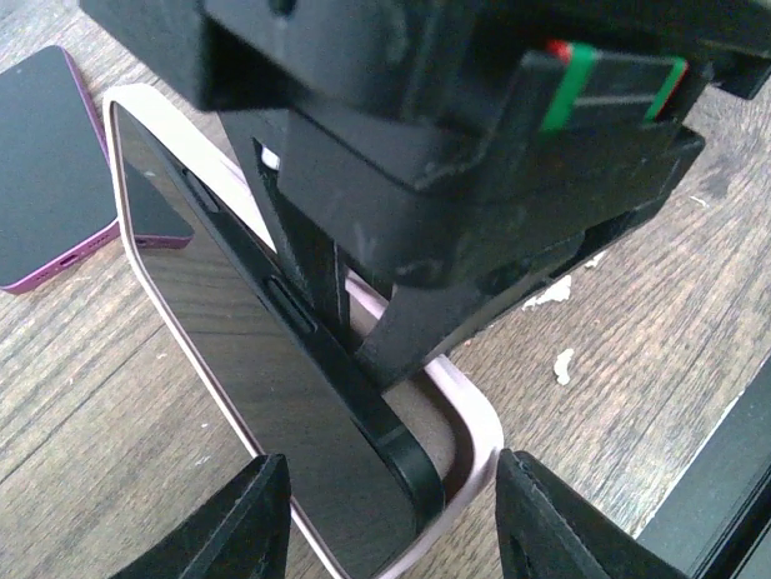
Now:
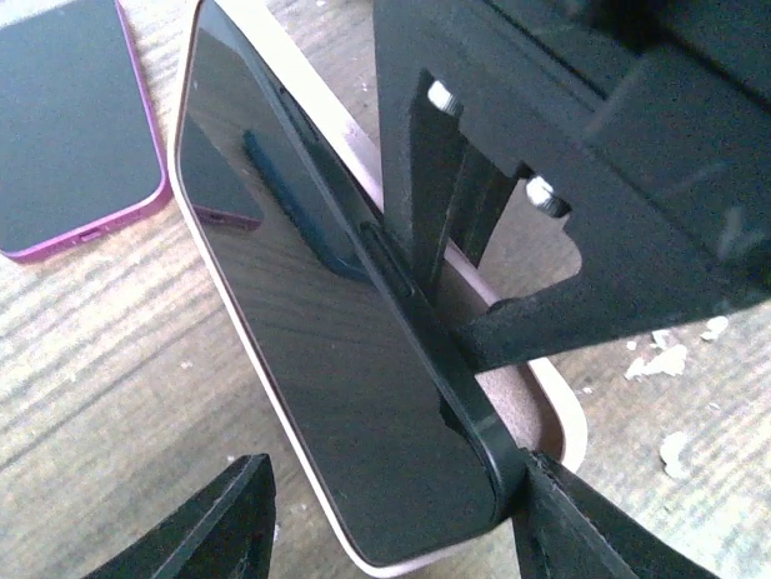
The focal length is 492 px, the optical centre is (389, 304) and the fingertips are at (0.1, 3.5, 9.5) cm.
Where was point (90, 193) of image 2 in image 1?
[64, 225]
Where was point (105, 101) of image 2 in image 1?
[66, 144]
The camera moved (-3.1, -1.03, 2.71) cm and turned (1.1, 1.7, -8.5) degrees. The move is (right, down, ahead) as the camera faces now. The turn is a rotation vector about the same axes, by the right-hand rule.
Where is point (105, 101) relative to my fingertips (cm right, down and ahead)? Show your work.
In image 1: (66, 144)
Lens distortion: small
Corrected for the turn = (66, 144) rotated by (-1.1, -1.7, 8.5) degrees = (74, 104)
Shift in x = 74 - 105 = -31 px
Pixels from centre = 74 - 389 = -315 px
Depth = (focal length · move right - pixels from centre · move ahead) / shift = (492 · (-3.1) - (-315) · 2.71) / (-31) = (-1525.2 - (-853.65)) / (-31) = -671.55 / (-31) = 21.7 cm
Right of the camera ≈ -12.7 cm
Down from the camera ≈ -9.1 cm
From the fingertips = (right, down, depth) - fingertips = (-12.7, -9.1, 21.7) - (0.1, 3.5, 9.5) = (-12.8, -12.6, 12.2) cm
Between the fingers? no
